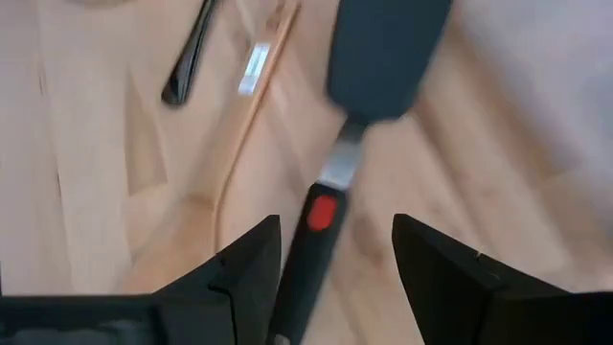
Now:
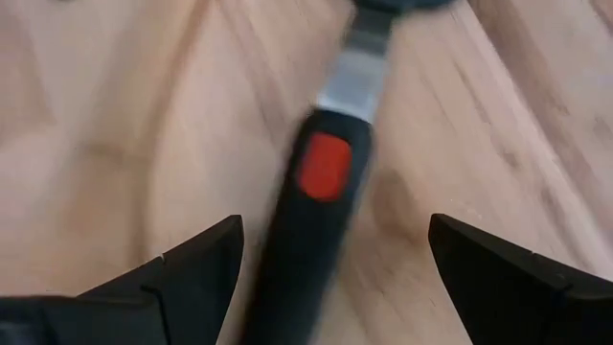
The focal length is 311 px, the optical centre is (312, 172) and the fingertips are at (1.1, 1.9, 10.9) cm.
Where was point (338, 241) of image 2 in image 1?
[331, 254]
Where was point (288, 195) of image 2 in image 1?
[300, 232]
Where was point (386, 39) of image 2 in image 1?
[360, 141]
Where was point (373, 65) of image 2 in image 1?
[351, 157]
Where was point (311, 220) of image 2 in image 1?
[315, 242]
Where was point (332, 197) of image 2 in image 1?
[326, 230]
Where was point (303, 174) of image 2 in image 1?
[310, 218]
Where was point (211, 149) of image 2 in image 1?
[258, 200]
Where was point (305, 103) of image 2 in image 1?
[314, 175]
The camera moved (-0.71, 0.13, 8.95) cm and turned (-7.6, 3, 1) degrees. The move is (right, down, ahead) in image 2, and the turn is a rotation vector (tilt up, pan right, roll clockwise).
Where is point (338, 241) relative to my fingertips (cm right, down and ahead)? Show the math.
Match in image 1: (331, 254)
Lens distortion: small
With the camera's turn undone = (331, 254) rotated by (7.6, -3, -1) degrees = (315, 211)
Parallax in y = 211 - 241 = -30 px
Pixels from centre = 211 - 172 = 39 px
Depth = (focal length * move down - pixels from centre * move ahead) / parallax = (311 * 0.13 - 39 * 8.95) / (-30) = (40.43 - 349.05) / (-30) = -308.62 / (-30) = 10.3 cm
Right of the camera = (x - centre x) * depth / focal length = (338 - 312) * 10.3 / 311 = 0.9 cm
Down from the camera = (y - centre y) * depth / focal length = (241 - 172) * 10.3 / 311 = 2.3 cm
Offset = (right, down, depth) - fingertips = (0.9, 2.3, 10.3) - (1.1, 1.9, 10.9) = (-0.2, 0.4, -0.6) cm
Between the fingers? yes
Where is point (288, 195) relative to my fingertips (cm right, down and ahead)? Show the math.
Match in image 1: (300, 232)
Lens distortion: small
With the camera's turn undone = (300, 232) rotated by (7.6, -3, -1) degrees = (285, 190)
Parallax in y = 190 - 195 = -5 px, too small to triangulate
Depth by eye: about 9.8 cm
Right of the camera = (x - centre x) * depth / focal length = (288 - 312) * 9.8 / 311 = -0.8 cm
Down from the camera = (y - centre y) * depth / focal length = (195 - 172) * 9.8 / 311 = 0.7 cm
Offset = (right, down, depth) - fingertips = (-0.8, 0.7, 9.8) - (1.1, 1.9, 10.9) = (-1.9, -1.2, -1.1) cm
Between the fingers? maybe
